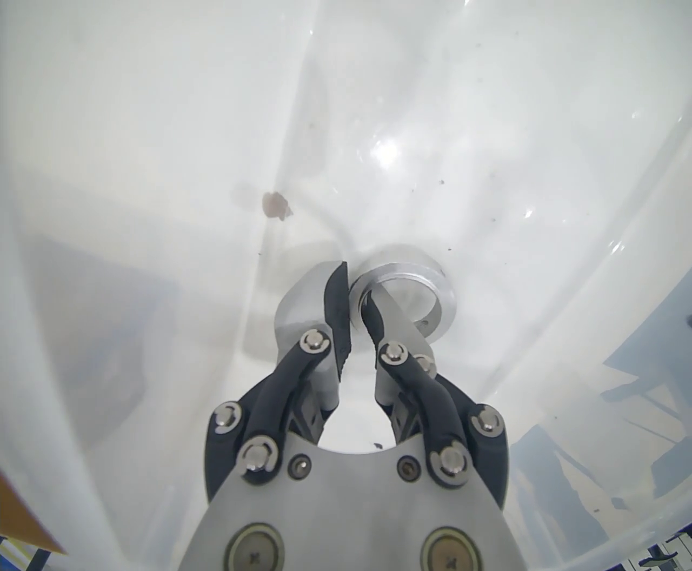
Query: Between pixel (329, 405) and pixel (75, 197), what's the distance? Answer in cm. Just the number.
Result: 14.2
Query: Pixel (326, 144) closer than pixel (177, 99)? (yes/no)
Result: no
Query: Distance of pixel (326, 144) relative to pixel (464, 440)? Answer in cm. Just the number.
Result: 11.9
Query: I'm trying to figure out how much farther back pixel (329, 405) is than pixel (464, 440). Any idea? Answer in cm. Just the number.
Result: 3.4
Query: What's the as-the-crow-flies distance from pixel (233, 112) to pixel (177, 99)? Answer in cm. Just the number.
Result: 2.1
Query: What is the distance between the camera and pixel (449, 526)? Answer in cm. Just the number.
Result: 4.9
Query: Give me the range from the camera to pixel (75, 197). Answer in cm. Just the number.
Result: 10.7
